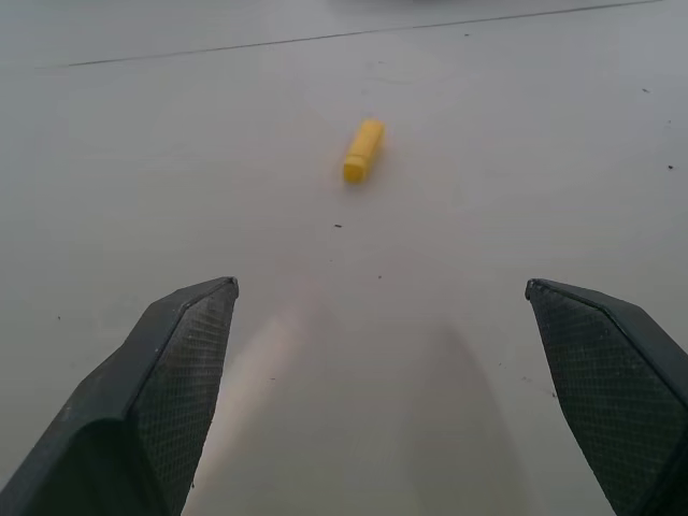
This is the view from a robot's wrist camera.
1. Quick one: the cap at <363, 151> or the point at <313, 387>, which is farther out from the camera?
The cap at <363, 151>
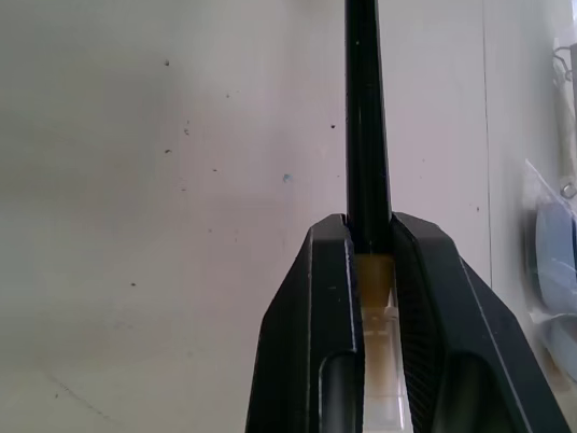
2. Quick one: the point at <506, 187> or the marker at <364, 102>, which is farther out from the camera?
The point at <506, 187>
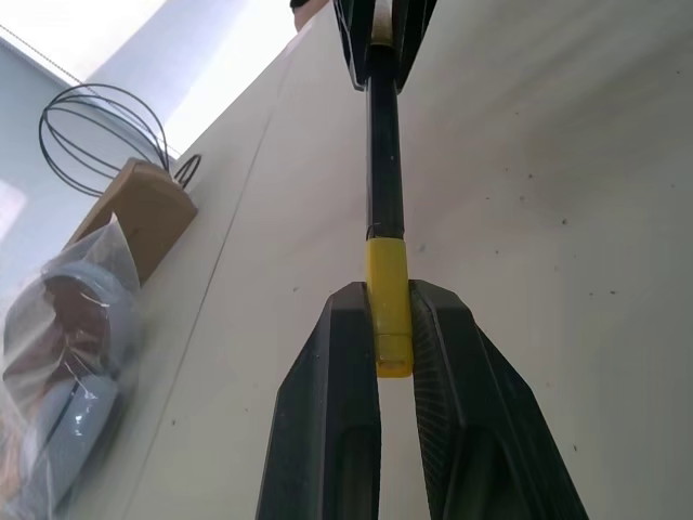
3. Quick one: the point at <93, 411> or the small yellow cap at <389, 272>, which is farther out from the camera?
The point at <93, 411>
